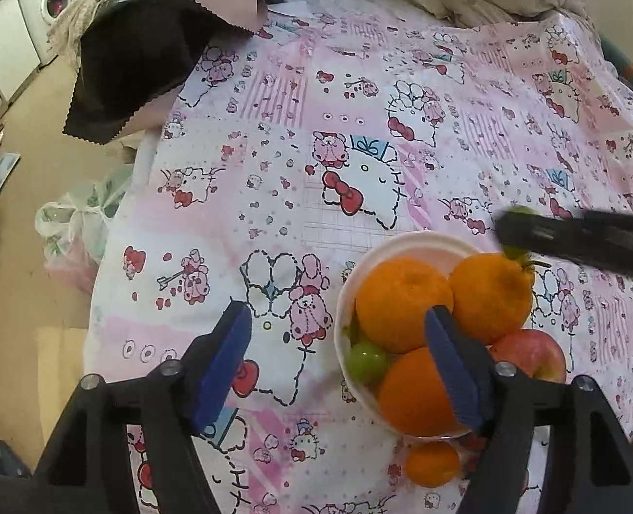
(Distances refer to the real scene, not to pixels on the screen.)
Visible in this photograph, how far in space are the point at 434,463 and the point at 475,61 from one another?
0.739m

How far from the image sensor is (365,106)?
15.33 inches

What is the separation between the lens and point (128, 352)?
0.225m

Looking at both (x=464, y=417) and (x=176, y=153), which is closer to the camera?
(x=464, y=417)

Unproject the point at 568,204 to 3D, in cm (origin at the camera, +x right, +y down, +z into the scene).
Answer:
(39.2, -7.3, 34.3)

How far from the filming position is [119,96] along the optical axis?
0.299 meters

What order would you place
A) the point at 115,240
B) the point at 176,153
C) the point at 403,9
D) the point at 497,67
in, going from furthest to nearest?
the point at 403,9 > the point at 497,67 > the point at 176,153 > the point at 115,240

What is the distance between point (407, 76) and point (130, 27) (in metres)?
0.432

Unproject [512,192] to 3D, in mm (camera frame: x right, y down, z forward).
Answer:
(274, -86, 350)

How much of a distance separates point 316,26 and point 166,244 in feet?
1.780

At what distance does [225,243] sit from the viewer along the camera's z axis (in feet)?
0.924

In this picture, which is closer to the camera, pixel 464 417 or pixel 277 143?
pixel 464 417

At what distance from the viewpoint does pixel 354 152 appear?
351 mm

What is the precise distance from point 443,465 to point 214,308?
24.0cm

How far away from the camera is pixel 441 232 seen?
292mm

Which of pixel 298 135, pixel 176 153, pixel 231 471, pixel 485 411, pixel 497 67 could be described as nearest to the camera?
pixel 485 411

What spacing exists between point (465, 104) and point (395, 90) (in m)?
0.130

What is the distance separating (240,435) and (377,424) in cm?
11.4

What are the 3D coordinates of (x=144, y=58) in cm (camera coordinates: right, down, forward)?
(-22.2, -23.8, 27.0)

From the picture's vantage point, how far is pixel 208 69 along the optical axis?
35.5 centimetres

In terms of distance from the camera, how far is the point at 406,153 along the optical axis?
36.3 centimetres

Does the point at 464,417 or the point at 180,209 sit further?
the point at 180,209

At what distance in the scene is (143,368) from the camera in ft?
0.715
